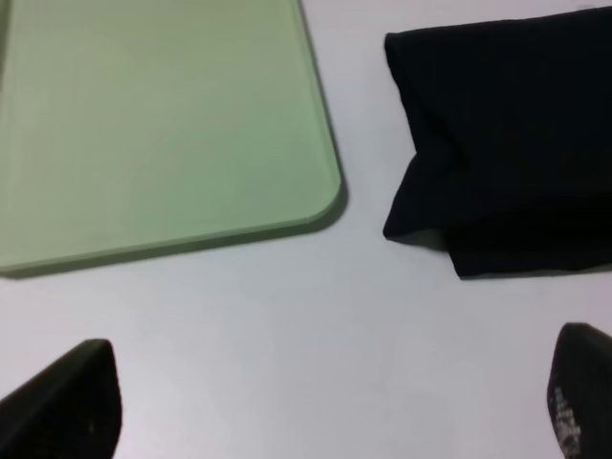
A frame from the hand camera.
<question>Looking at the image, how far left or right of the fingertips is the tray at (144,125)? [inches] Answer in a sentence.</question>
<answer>With respect to the gripper tips, the lateral displacement of the tray at (144,125) is 5.1 inches to the left.</answer>
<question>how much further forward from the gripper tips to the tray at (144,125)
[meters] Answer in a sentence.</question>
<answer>The along-axis distance from the fingertips to the tray at (144,125) works out to 0.345 meters.</answer>
